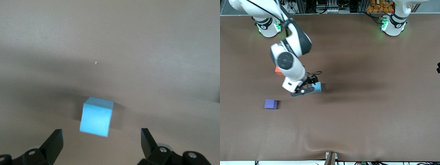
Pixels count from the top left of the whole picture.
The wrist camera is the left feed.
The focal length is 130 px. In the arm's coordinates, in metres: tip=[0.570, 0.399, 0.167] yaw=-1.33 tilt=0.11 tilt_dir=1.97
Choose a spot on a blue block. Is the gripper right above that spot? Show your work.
Blue block: at (96, 117)
Spot straight below the gripper: (112, 98)
Offset right in the picture ≈ -0.029 m
Offset up in the picture ≈ -0.023 m
Picture right, in the arm's axes = (cos(yaw), sin(yaw)) = (cos(-1.33), sin(-1.33)) = (0.238, -0.971)
Picture up, in the arm's axes = (-sin(yaw), cos(yaw)) = (0.971, 0.238)
Move = offset right × picture right + offset up × picture up = -0.029 × (0.238, -0.971) + (-0.023) × (0.971, 0.238) = (-0.029, 0.023) m
Goal = tip + move = (0.570, 0.399) + (-0.029, 0.023) = (0.541, 0.422) m
Distance to move = √((-0.029)² + 0.023²) = 0.037 m
Lined up (within 0.02 m)? 0.037 ≥ 0.02, so no
